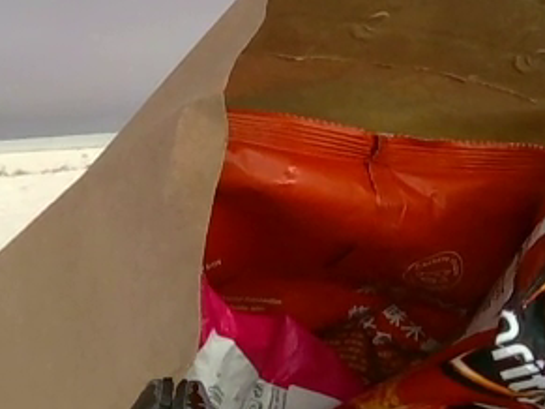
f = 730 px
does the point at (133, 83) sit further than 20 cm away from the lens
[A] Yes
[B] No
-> A
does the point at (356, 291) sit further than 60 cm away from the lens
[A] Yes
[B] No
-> B
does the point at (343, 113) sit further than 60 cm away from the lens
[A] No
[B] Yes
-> A
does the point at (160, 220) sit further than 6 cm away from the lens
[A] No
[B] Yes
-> B
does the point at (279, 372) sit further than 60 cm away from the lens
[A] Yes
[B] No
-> B
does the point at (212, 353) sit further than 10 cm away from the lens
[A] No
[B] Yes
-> B
